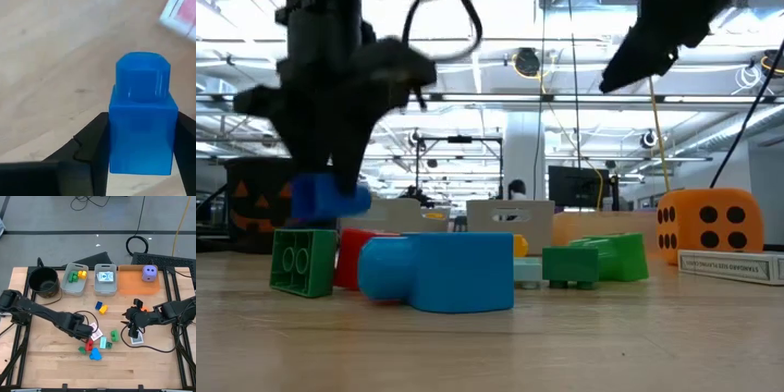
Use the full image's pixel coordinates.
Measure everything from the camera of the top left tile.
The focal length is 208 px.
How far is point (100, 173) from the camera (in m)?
0.07
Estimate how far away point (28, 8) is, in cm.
15.4
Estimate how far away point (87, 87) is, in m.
0.17
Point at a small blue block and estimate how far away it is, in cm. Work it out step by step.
Pixel: (142, 125)
Endpoints: (140, 174), (146, 52)
Span in the image = √((146 − 140)² + (174 − 52)²) = 122 px
True span ≈ 6.1 cm
Depth = focal length × true span ÷ span in the image = 208 × 6.1 ÷ 122 = 10.4 cm
